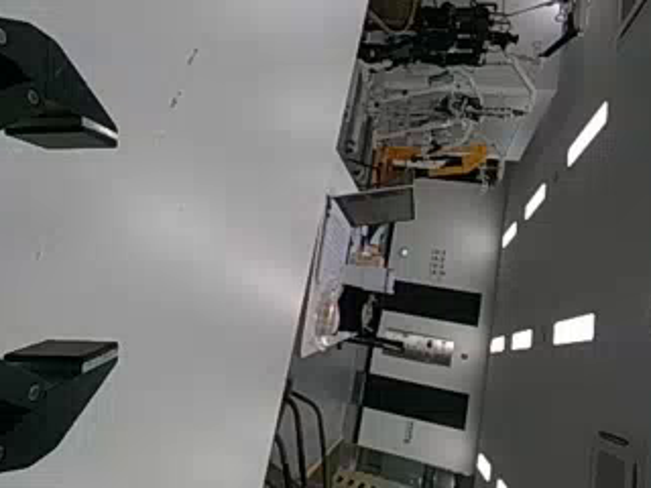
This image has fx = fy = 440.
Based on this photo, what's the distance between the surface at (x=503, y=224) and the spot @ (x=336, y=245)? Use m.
~6.04 meters
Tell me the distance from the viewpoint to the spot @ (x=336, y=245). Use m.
~1.41 meters
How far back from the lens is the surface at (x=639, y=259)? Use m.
~3.59 meters
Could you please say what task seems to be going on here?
No particular task is evident, as the gripper is open and holding nothing above a bare tabletop.
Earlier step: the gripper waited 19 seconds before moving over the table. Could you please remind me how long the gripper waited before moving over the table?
The gripper waited 19 seconds.
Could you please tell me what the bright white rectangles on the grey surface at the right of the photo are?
Ceiling lights.
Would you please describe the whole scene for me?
The photo is turned on its side and shows a large indoor room that looks like a lab or workshop, with a pale, smooth tabletop filling much of the view and two dark gripper fingers at its edge. Beyond the tabletop are a cluttered work area, some mechanical equipment with an orange part, and a light wall with dark panels. Bright lights are set in the grey ceiling.
